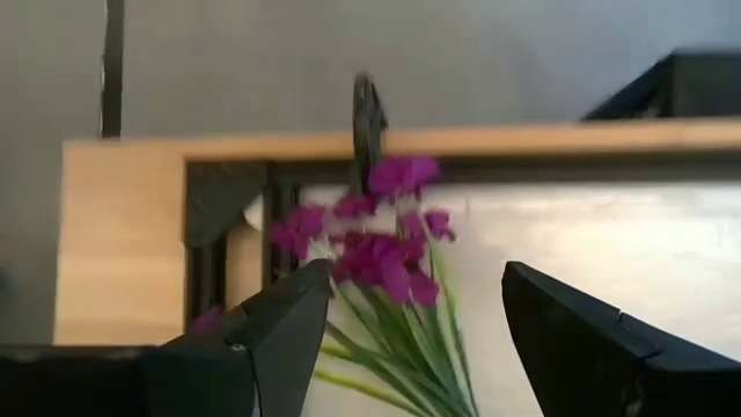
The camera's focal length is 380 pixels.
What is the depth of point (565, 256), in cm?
24.5
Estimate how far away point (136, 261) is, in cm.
27.7
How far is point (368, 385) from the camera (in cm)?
25.5
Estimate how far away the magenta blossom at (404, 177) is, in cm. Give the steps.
True span ≈ 4.4 cm
Edge pixels: (368, 177), (434, 177)
Span in the image = 434 - 368 = 66 px
Distance from the camera = focal length × true span / span in the image = 380 × 4.4 / 66 = 25.3 cm
